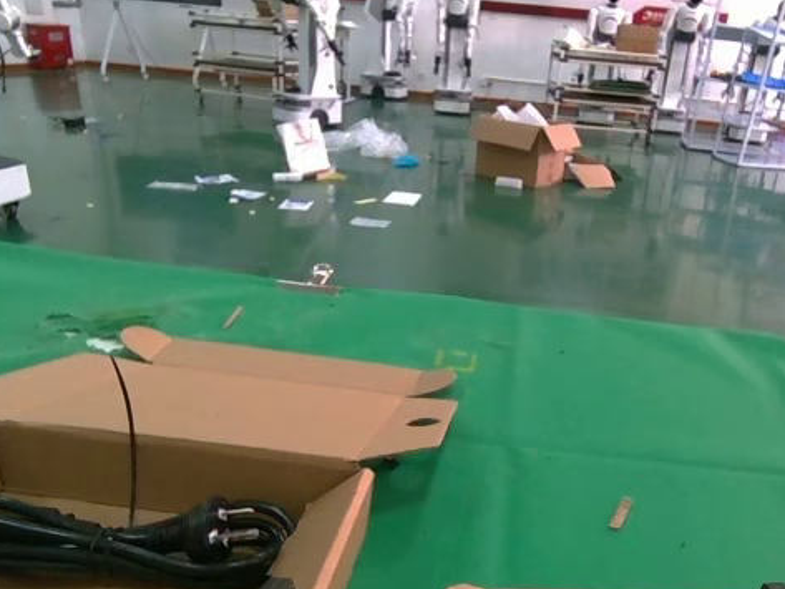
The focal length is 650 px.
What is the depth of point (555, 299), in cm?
282.8
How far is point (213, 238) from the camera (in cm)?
305.9
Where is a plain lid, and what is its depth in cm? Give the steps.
Position in the image: (161, 349)
Endpoints: (124, 341), (447, 388)
Size in pixels = sqrt((447 - 124)**2 + (388 - 341)**2) = 326 px
Actual size ~ 29.2 cm
Depth = focal length * actual size / size in pixels = 650 * 29.2 / 326 = 58.2 cm
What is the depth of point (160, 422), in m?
0.42
